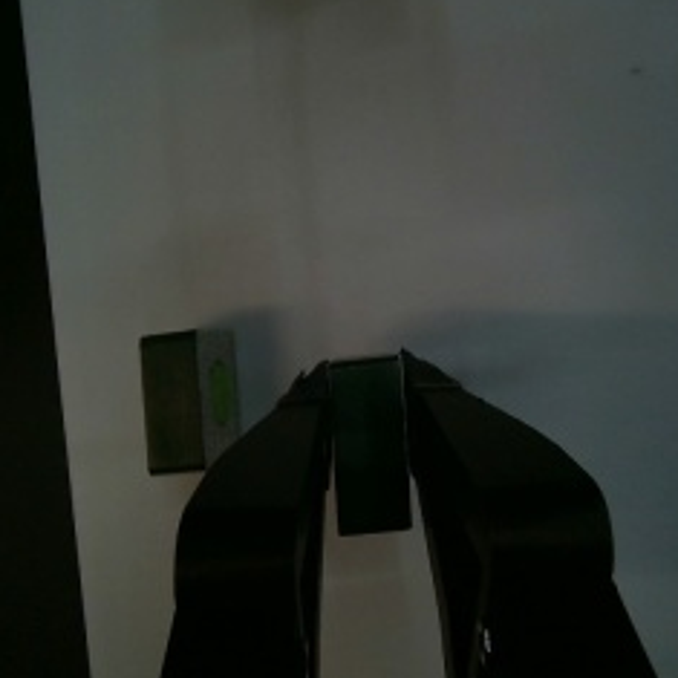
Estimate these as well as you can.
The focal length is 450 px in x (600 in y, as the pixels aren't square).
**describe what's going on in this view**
A dark two-fingered gripper is holding a dark rectangular block over a pale surface. Another block with a green mark on its lighter side sits to the left. The scene is dimly lit, with a black area along the left edge.

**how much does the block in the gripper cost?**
Can't tell its price from the photo.

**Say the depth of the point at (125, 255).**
21.2 centimeters

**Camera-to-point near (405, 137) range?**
19.5 centimeters

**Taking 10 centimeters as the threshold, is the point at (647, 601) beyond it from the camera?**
Yes

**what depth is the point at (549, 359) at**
19.1 centimeters

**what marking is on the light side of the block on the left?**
a green elongated oval

